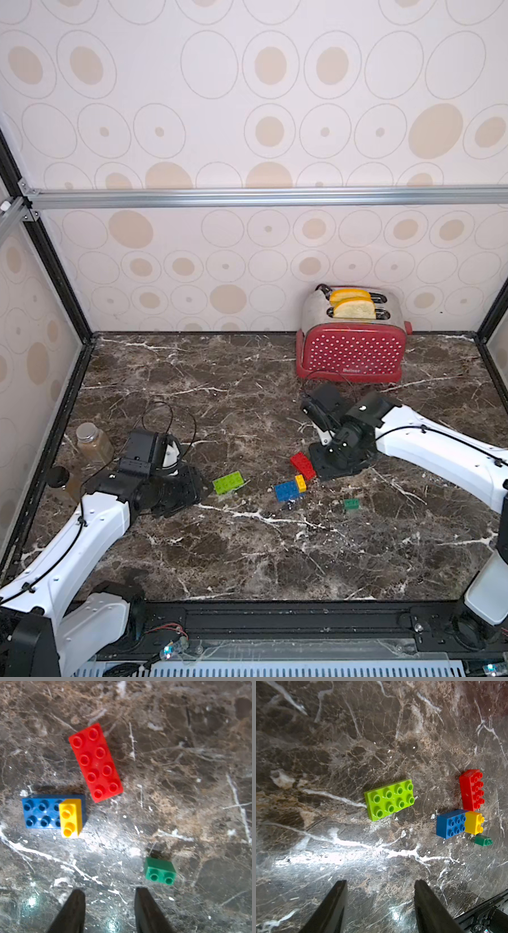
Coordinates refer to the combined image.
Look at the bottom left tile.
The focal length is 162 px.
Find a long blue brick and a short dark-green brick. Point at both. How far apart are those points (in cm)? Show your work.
Long blue brick: at (39, 814), depth ≈ 17.3 cm
Short dark-green brick: at (160, 871), depth ≈ 17.9 cm
Gap across the image ≈ 14.4 cm
Depth gap = 17.9 - 17.3 = 0.6 cm
Total distance = √(gap across the image² + depth gap²) = √(14.4² + 0.6²) = 14.4 cm
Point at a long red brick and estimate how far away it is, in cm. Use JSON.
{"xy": [95, 762], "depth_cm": 15.5}
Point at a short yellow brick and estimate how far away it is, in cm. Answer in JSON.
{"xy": [71, 819], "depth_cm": 15.0}
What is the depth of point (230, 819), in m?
0.178
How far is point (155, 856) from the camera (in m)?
0.197
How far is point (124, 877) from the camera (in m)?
0.207
